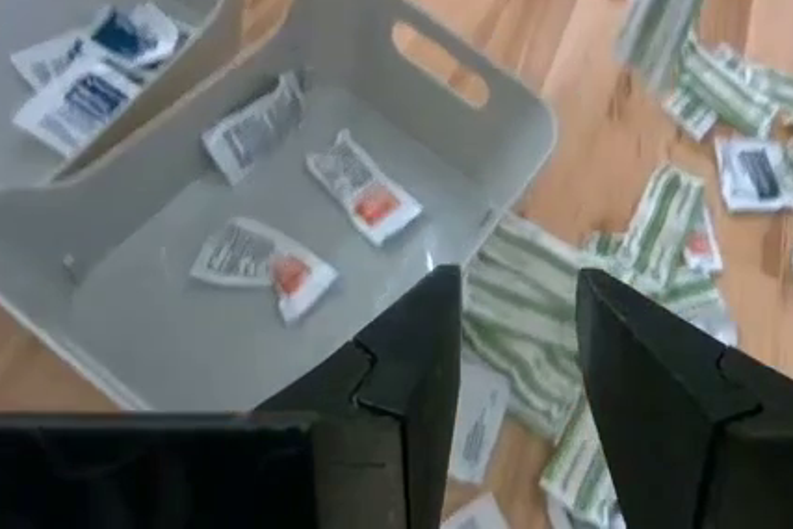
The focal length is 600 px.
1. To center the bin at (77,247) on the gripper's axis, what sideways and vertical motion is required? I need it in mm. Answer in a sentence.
You'd move 171 mm left and 47 mm down.
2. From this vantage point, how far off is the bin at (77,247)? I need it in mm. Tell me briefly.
Roughly 245 mm from the viewpoint.
